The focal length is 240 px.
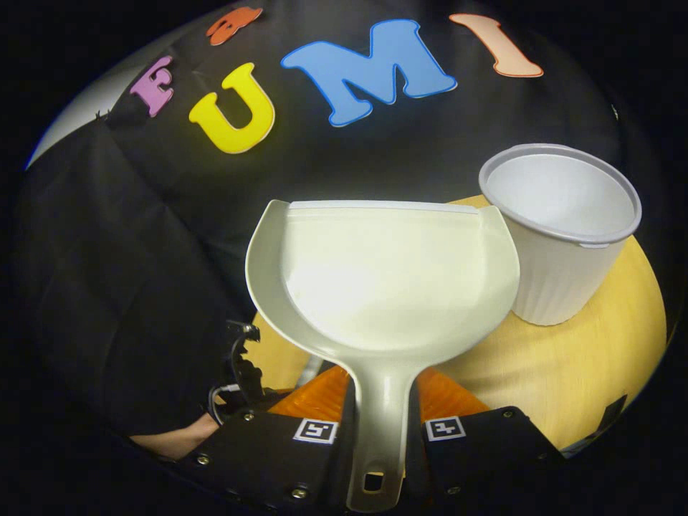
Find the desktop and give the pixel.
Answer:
(600, 359)

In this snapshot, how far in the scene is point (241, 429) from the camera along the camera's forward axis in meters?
0.059

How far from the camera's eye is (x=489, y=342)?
0.303 m

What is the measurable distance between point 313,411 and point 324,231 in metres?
0.138

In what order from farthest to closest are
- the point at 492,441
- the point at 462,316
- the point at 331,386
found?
the point at 462,316 → the point at 331,386 → the point at 492,441

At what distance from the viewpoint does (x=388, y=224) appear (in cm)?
17.3

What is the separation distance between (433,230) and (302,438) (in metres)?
0.167

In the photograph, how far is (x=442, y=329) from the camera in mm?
141

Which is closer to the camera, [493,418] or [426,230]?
[493,418]

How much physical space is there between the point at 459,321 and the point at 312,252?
0.120m

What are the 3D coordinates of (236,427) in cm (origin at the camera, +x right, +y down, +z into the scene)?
(-4.6, 7.0, 6.0)

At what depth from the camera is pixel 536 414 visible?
168mm

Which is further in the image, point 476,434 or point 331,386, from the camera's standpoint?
point 331,386

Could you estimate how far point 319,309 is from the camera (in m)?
0.159

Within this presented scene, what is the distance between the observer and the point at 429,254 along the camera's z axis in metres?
0.161

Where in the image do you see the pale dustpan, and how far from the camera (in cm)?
[386, 276], 16.1 cm

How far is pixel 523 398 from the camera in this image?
0.199 m

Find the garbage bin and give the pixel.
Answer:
(558, 229)

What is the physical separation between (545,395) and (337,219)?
0.374 m

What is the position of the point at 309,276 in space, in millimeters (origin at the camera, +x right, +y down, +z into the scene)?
(-25, 14, 169)
